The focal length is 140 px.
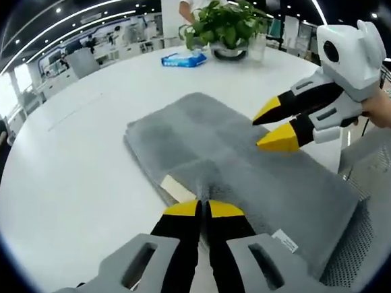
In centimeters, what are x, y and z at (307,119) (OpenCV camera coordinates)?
(11.6, -2.8, 11.3)

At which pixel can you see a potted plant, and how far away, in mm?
(229, 25), 381 mm

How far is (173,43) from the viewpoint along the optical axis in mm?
2586

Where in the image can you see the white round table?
[73, 159]

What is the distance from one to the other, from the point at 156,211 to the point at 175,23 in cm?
367.3

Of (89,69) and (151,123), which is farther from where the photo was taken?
(89,69)

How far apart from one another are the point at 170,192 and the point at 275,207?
0.110 m

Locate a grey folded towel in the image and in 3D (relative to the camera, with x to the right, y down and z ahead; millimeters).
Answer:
[242,163], at (56, 20, 162)

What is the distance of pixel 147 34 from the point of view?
2194 mm

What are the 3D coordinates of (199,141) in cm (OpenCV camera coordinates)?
(0.5, -0.6, 18.9)

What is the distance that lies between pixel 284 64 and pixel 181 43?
273.4cm

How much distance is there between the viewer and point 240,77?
1.273 ft

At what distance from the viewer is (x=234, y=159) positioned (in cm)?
16.6

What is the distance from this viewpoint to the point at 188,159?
169 mm

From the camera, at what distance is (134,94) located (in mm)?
338

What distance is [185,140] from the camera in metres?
0.193

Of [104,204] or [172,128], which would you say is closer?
[104,204]

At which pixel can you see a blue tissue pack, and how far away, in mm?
[183,59], 466 mm

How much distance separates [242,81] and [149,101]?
0.864 feet

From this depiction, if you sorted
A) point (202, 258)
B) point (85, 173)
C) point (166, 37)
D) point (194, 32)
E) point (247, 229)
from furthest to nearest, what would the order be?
point (166, 37) → point (194, 32) → point (85, 173) → point (202, 258) → point (247, 229)

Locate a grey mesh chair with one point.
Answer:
[377, 207]

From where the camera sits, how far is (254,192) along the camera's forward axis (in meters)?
0.135
